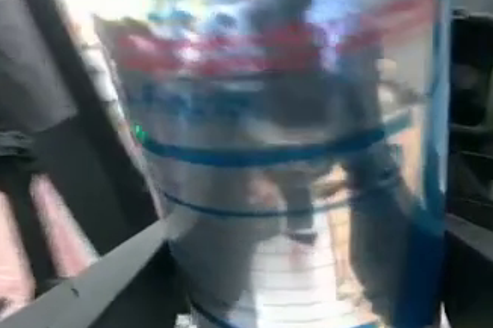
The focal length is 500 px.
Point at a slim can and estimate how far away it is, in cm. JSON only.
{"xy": [274, 43], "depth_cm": 6.3}
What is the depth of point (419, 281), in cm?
8.9
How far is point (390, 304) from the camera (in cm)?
8.7
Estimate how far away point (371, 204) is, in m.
0.08
